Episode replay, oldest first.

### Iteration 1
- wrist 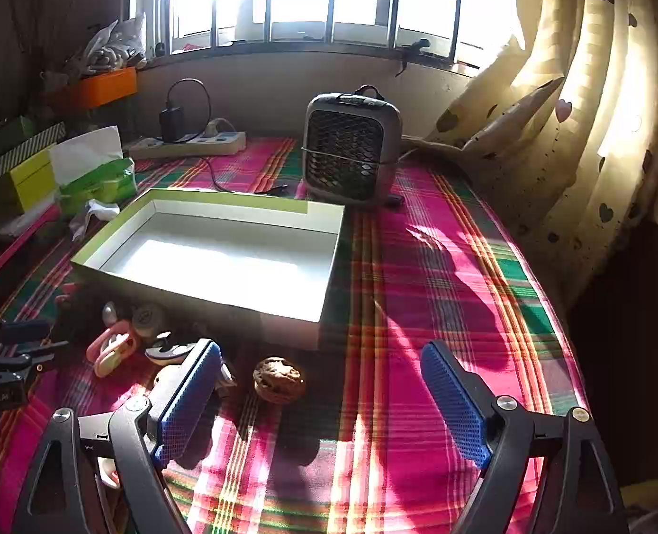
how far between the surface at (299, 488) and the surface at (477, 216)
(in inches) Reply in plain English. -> Around 15.6in.

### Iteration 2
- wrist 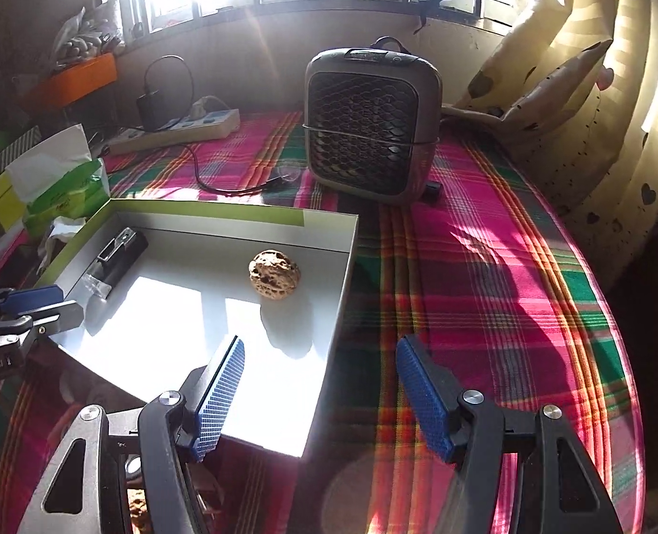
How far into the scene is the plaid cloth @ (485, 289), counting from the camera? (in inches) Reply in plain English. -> Around 7.6in.

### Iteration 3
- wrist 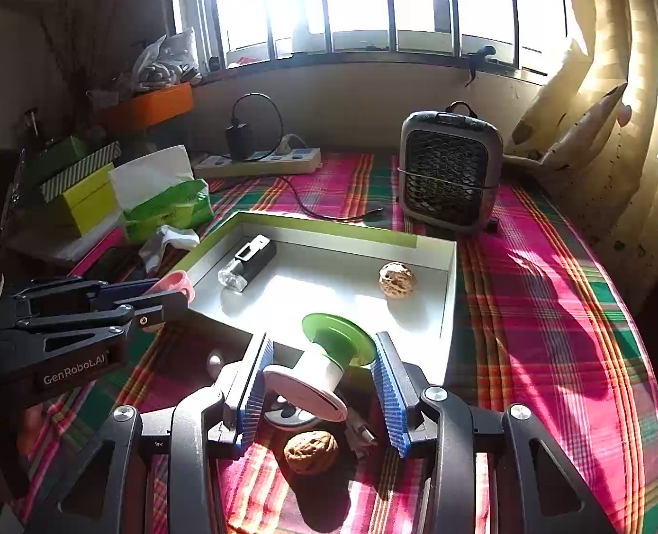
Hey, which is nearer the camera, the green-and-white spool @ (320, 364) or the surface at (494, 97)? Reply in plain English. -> The green-and-white spool @ (320, 364) is in front.

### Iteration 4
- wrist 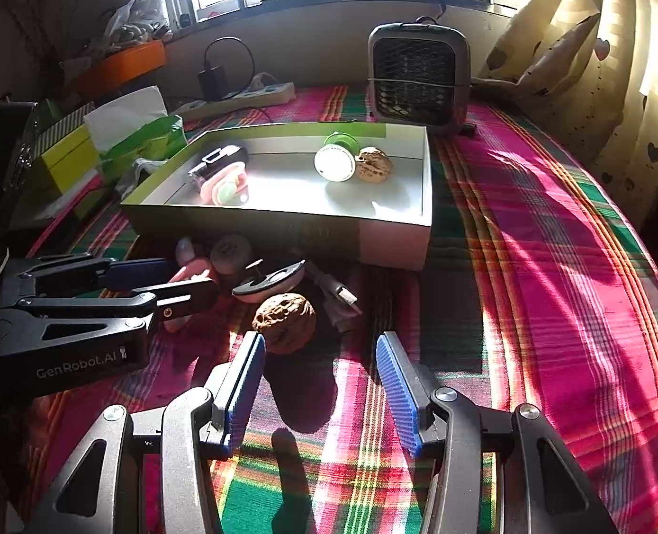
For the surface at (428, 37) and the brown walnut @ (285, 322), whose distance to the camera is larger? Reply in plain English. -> The surface at (428, 37), I'd say.
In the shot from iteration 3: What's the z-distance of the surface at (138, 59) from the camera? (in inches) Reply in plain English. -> Close to 16.8in.

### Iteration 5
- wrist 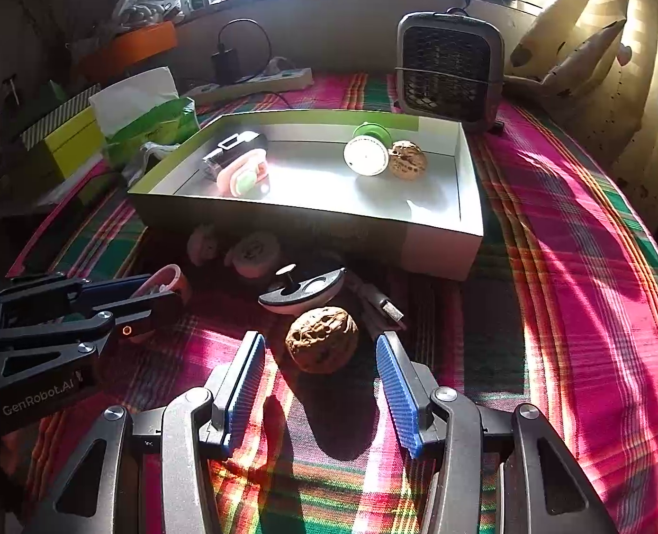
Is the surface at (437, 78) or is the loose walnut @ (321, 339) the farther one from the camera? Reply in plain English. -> The surface at (437, 78) is more distant.
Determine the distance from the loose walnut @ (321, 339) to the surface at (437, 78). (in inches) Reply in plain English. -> That's roughly 11.2in.
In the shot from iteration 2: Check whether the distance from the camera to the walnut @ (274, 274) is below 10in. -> Yes.
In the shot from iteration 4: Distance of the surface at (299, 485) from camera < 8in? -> Yes.
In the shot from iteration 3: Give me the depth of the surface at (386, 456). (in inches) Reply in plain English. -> 5.9in from the camera.
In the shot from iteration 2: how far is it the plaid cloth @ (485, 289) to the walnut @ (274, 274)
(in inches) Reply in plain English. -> Around 5.9in.
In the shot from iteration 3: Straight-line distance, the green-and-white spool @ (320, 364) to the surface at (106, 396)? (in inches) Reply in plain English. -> About 8.6in.
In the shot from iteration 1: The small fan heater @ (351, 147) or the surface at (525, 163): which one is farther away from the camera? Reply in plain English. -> Farther: the surface at (525, 163)
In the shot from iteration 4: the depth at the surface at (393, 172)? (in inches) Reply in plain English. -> Roughly 9.6in from the viewpoint.
